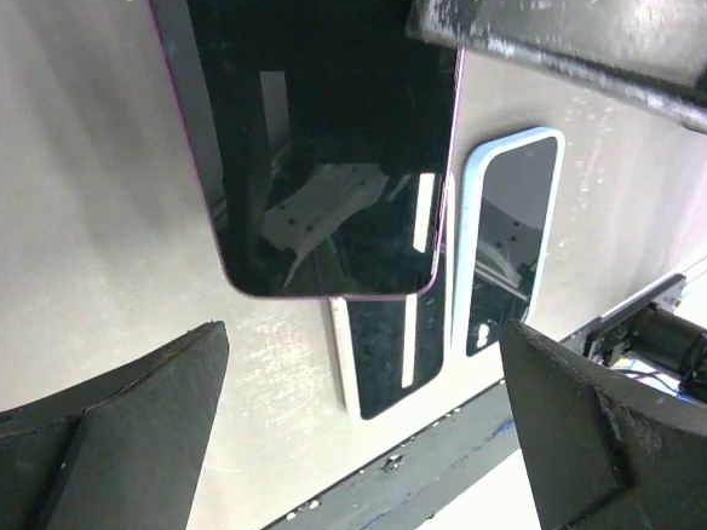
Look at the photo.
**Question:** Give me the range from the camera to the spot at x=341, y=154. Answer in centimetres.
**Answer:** 12.5cm

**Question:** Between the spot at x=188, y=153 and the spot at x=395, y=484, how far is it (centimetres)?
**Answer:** 29.3cm

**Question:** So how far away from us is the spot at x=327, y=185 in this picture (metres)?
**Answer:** 0.131m

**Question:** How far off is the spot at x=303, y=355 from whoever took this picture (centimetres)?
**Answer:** 24.7cm

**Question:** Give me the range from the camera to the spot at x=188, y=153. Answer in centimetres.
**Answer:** 17.2cm

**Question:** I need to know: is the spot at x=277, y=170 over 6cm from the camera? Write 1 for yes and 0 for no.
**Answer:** 1

